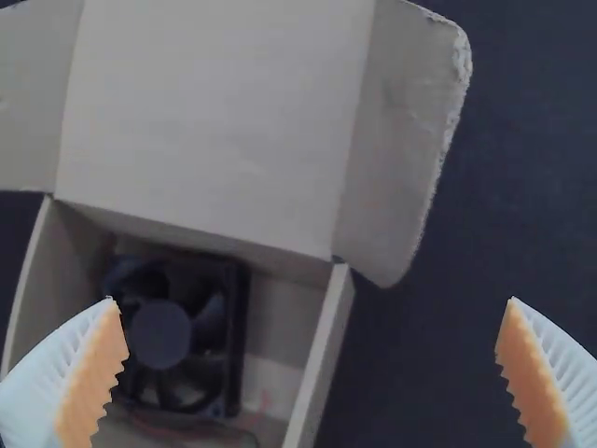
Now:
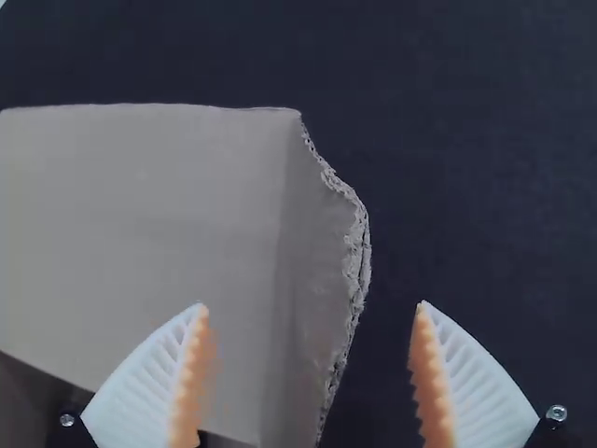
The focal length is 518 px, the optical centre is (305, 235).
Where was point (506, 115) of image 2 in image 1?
[512, 28]
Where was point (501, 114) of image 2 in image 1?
[508, 27]
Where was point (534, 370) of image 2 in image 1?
[538, 237]
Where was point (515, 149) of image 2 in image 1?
[520, 56]
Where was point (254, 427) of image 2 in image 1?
[322, 242]
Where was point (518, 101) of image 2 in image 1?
[523, 19]
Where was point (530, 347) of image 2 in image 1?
[535, 217]
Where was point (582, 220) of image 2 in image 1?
[577, 120]
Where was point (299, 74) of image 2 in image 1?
out of view
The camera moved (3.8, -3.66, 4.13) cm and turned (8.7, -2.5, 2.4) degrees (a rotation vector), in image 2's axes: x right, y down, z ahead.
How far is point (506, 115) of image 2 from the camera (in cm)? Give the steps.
Match in image 1: (512, 28)
Lens distortion: too large to triangulate
Depth by eye ≈ 33.8 cm
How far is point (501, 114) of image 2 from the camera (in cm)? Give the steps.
Match in image 1: (508, 27)
Lens distortion: too large to triangulate
Depth by eye ≈ 33.9 cm
